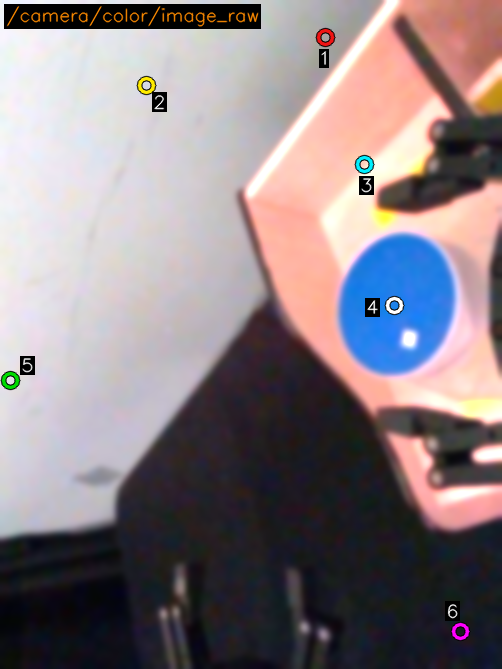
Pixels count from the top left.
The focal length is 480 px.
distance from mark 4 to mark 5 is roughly 401 millimetres
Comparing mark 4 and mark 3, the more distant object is mark 3.
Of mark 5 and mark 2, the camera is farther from mark 5.
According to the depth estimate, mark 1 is 280 millimetres from the camera.
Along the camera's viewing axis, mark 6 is 294 millimetres out.
